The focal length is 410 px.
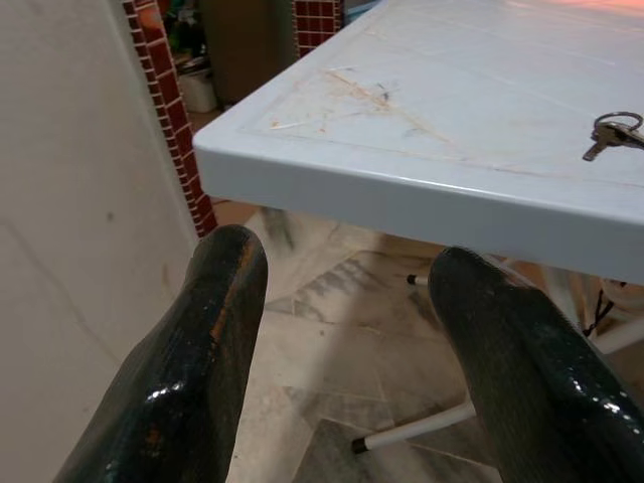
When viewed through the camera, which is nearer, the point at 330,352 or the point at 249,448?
the point at 249,448

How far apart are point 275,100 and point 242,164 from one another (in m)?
0.101

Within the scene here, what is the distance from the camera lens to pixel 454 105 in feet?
1.124

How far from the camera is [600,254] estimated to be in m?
0.233

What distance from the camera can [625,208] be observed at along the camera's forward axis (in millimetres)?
224

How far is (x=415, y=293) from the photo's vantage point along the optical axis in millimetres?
1154

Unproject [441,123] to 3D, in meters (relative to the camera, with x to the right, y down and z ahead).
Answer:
(0.091, -0.092, 0.318)

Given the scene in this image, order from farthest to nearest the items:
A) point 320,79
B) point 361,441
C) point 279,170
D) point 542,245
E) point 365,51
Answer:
point 361,441 → point 365,51 → point 320,79 → point 279,170 → point 542,245

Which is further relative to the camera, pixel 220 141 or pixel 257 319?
pixel 220 141

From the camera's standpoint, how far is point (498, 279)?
8.2 cm

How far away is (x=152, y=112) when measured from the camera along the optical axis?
73.3 centimetres

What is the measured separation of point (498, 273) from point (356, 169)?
19.7 cm

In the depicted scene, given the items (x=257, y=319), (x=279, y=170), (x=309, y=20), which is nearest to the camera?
(x=257, y=319)

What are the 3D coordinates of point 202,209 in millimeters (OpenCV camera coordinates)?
(-267, -68, 893)

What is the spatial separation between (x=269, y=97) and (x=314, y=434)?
740 mm

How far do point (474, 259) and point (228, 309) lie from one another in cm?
5.8

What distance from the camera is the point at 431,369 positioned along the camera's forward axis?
96.6cm

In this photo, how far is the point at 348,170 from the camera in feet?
0.901

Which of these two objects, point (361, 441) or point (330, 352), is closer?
point (361, 441)

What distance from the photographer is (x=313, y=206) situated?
0.300 metres

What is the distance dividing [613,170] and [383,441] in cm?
72.7

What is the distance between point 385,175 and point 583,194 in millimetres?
116

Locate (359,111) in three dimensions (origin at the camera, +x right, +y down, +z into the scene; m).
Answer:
(0.029, -0.109, 0.344)
